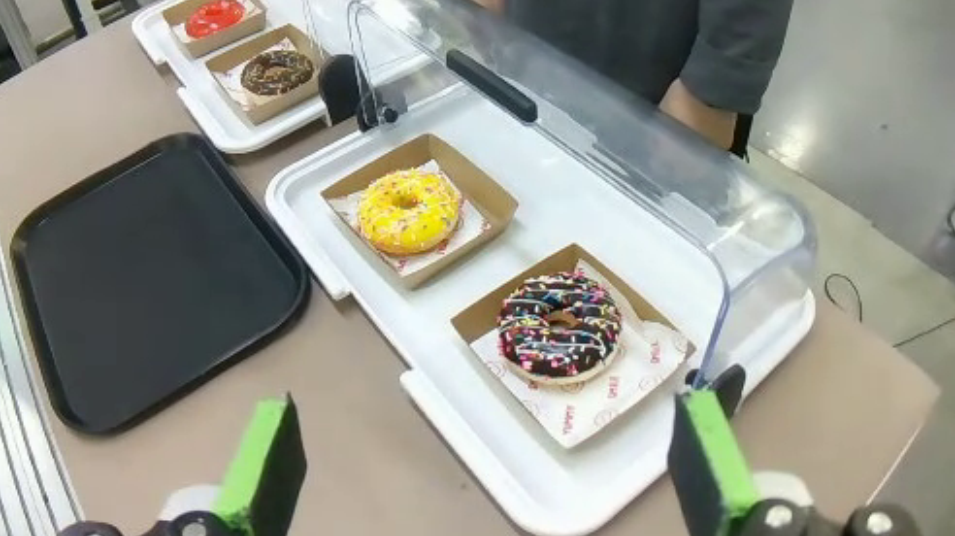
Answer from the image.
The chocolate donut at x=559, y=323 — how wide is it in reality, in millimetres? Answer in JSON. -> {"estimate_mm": 89}
